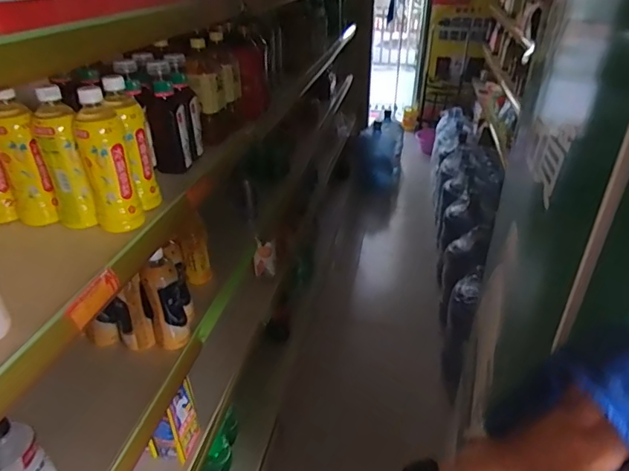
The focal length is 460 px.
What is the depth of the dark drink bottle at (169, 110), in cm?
86.9
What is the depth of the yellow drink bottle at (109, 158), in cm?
68.1
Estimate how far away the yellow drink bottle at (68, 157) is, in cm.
67.9
